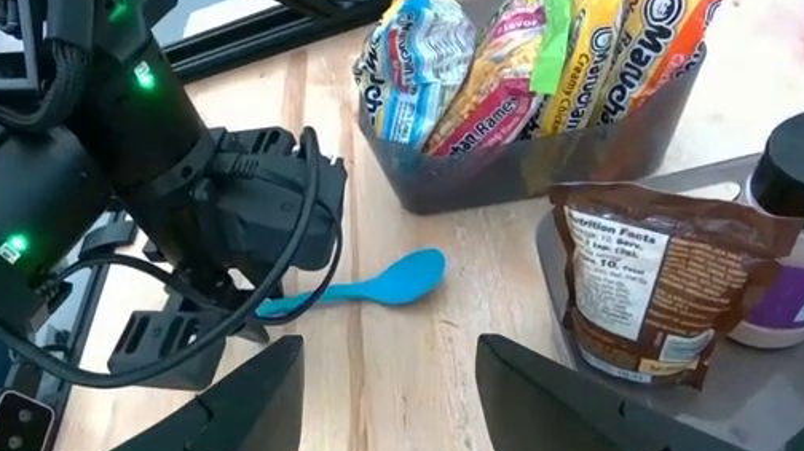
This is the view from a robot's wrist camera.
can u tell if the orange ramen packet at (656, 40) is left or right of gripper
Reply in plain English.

Going by the photo, right.

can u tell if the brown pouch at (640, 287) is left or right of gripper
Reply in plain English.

Going by the photo, right.

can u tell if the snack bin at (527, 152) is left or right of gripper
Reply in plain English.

Going by the photo, right.

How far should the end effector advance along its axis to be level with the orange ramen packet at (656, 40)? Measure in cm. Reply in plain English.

20 cm.

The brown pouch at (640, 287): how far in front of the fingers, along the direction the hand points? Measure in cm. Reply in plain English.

Approx. 10 cm.

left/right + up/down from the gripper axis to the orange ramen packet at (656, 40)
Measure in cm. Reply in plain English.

The gripper should go 16 cm to the right and 7 cm up.

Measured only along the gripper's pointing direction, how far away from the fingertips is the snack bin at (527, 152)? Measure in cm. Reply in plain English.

23 cm more.

